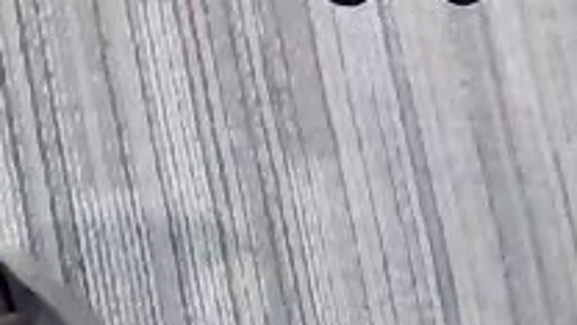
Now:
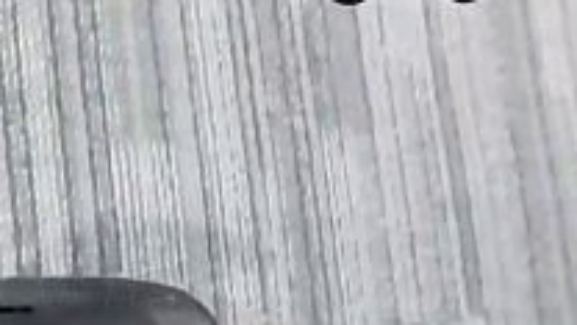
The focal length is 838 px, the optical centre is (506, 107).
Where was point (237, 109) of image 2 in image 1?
[200, 147]
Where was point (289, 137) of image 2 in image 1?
[255, 170]
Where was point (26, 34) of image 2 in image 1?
out of view
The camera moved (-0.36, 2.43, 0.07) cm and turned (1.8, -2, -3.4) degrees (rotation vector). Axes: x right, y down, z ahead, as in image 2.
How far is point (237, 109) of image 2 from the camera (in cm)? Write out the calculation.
Match in image 1: (200, 147)
Lens distortion: small
Without the rotation = (200, 147) rotated by (-1.8, 2, 3.4) degrees = (230, 156)
Disparity in y = 156 - 109 = 47 px
Pixels from centre = 156 - 107 = 49 px
Depth = (focal length * move down - pixels from centre * move ahead) / disparity = (838 * 2.43 - 49 * 0.07) / 47 = (2036.34 - 3.43) / 47 = 2032.91 / 47 = 43.3 cm
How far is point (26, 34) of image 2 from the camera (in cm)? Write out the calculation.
Match in image 1: out of view, so can't triangulate
Estimated depth: about 39.1 cm
